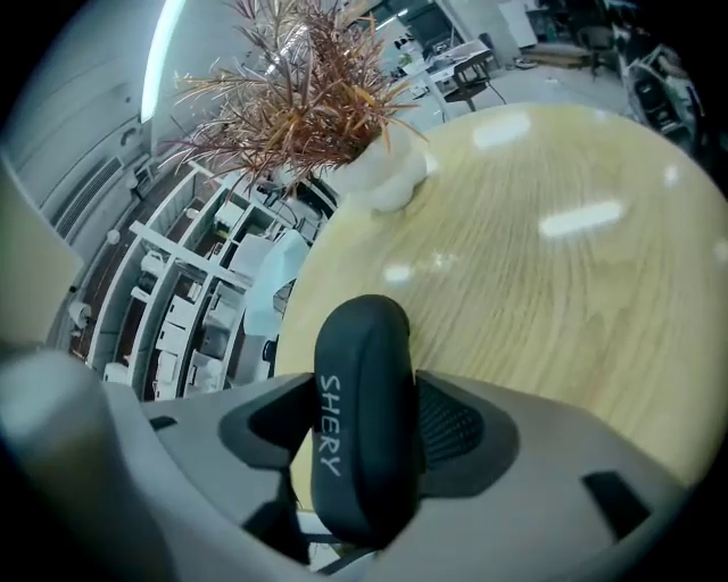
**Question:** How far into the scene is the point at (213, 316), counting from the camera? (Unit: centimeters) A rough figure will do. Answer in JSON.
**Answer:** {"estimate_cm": 128}

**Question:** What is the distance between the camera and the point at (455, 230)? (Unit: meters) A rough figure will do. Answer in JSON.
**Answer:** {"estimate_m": 0.14}

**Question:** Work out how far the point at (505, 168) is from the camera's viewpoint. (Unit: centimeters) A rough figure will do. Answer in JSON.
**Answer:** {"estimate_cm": 12}

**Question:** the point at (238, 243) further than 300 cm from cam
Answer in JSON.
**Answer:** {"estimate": false}

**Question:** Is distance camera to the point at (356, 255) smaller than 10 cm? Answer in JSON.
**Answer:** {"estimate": false}

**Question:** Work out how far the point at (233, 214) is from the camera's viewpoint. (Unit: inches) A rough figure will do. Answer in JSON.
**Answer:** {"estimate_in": 64}

